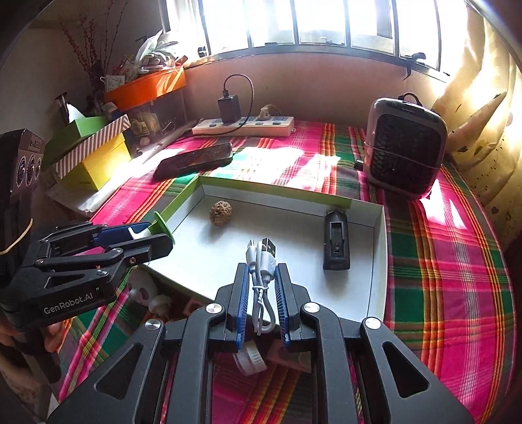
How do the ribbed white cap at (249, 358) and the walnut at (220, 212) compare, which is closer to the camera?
The ribbed white cap
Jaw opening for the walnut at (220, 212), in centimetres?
2.6 centimetres
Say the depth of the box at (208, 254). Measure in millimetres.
214 millimetres
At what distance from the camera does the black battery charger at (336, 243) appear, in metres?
0.181 metres
